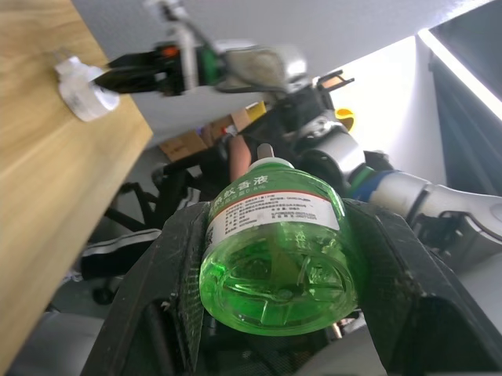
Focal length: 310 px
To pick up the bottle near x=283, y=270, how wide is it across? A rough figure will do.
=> Best guess: 38 millimetres.
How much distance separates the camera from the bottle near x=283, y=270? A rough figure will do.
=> I'd estimate 75 millimetres.
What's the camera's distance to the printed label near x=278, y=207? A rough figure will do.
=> I'd say 72 millimetres.
